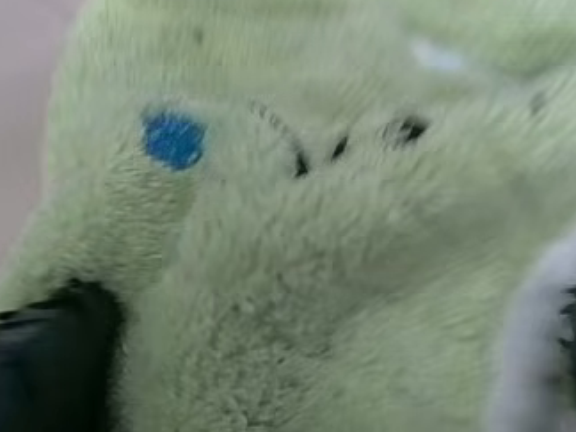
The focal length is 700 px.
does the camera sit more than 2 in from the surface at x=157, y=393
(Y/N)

Y

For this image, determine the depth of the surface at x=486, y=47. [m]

0.132 m

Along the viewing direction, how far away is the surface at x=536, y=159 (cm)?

10.1 cm

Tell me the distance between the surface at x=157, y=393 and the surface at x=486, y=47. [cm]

8.8 cm

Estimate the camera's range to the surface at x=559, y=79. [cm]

11.2 cm

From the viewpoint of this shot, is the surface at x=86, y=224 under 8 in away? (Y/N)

Y

